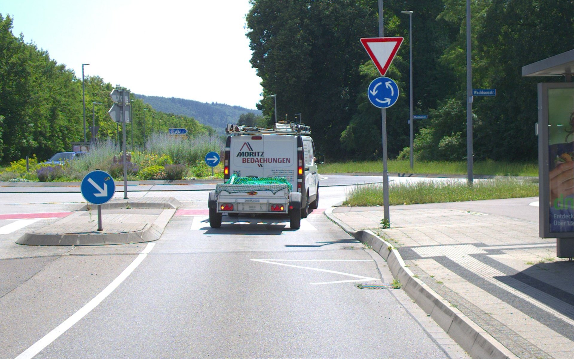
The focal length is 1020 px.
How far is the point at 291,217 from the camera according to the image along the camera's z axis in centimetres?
2003

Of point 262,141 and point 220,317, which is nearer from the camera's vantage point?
point 220,317

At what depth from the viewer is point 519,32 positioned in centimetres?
6215

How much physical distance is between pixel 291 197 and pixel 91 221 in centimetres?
530

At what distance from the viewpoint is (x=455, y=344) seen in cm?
865

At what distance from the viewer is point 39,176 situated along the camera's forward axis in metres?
40.8

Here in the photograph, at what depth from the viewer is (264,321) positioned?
9677 mm

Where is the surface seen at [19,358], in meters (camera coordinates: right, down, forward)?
(-2.01, 1.37, 7.76)

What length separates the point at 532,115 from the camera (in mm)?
61593

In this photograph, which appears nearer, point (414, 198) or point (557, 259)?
point (557, 259)

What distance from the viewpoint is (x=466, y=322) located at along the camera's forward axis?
8.66 m

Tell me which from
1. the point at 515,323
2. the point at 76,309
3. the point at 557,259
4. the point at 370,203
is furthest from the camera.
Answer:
the point at 370,203

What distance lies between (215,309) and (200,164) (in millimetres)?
32573

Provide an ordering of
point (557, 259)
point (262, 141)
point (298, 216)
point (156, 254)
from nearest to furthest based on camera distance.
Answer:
point (557, 259) < point (156, 254) < point (298, 216) < point (262, 141)

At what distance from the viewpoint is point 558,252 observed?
13881 millimetres

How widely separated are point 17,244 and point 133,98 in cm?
1123

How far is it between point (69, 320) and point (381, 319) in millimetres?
2972

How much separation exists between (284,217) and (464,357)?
12144mm

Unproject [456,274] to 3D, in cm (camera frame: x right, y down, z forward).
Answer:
(203, 117, 1217)

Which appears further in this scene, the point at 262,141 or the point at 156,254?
the point at 262,141

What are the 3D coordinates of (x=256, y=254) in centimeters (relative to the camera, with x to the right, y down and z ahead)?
(-44, 122, 1601)

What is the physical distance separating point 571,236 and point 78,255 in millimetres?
7398

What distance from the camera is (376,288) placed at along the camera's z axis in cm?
1248
